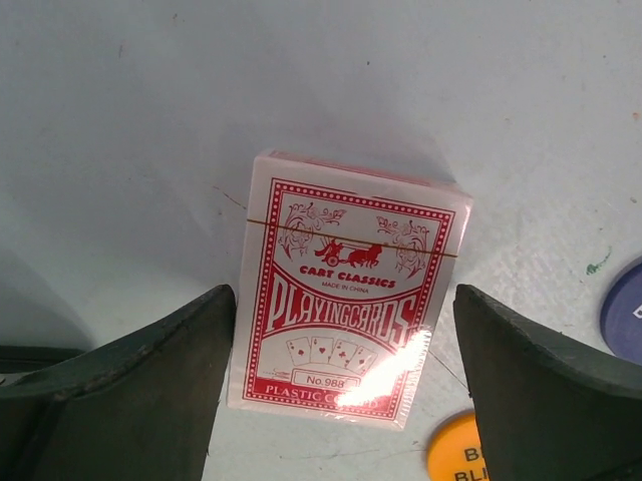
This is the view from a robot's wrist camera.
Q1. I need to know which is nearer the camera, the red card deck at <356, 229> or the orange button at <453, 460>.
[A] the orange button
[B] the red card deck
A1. [B] the red card deck

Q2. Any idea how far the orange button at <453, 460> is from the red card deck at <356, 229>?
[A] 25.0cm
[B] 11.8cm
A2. [B] 11.8cm

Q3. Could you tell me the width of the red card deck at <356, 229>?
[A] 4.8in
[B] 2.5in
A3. [B] 2.5in

